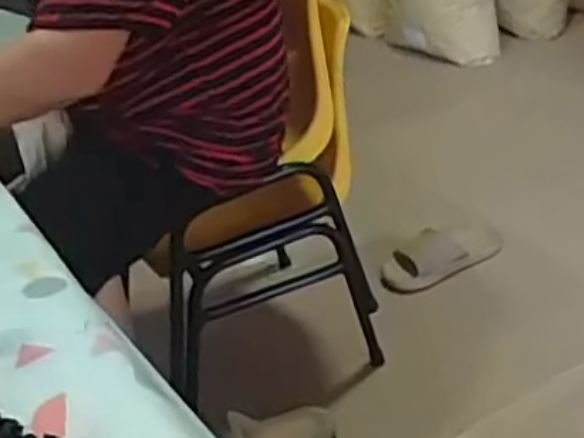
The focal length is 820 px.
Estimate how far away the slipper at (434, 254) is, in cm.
163.5
